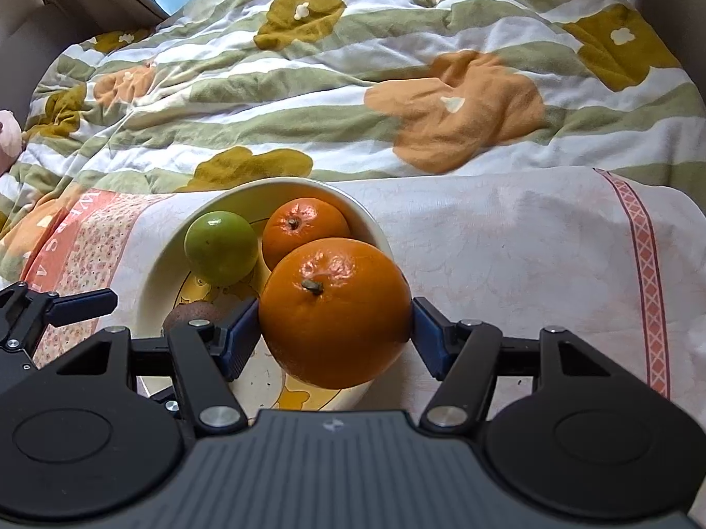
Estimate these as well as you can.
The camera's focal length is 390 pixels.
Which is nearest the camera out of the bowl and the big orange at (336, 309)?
the big orange

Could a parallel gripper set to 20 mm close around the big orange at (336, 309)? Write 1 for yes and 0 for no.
0

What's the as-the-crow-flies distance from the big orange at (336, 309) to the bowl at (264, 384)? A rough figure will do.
149 mm

